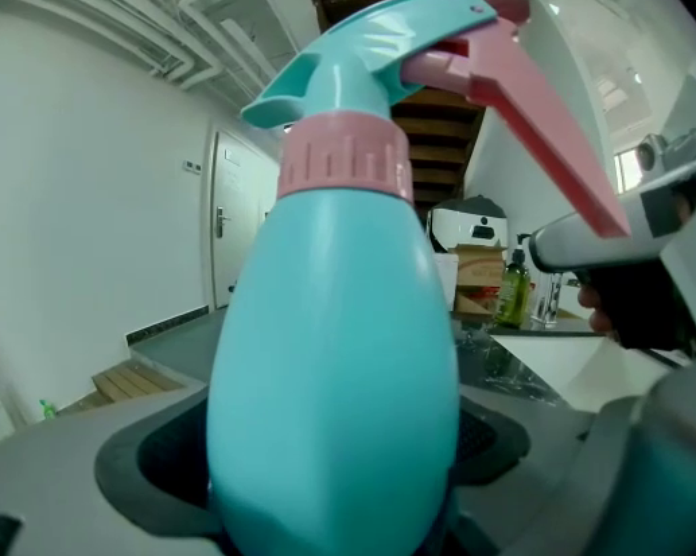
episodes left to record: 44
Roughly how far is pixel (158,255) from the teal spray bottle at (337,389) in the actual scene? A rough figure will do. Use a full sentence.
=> The segment joining pixel (158,255) and the teal spray bottle at (337,389) has a length of 195 centimeters.
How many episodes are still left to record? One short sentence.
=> There are 44 episodes left to record.
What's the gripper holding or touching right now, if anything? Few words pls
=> a spray bottle
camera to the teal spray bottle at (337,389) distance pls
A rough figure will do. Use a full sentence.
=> The teal spray bottle at (337,389) is at a depth of 4 centimeters.
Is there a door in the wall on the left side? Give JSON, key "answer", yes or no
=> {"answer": "yes"}
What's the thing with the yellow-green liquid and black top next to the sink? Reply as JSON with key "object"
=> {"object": "pump bottle"}
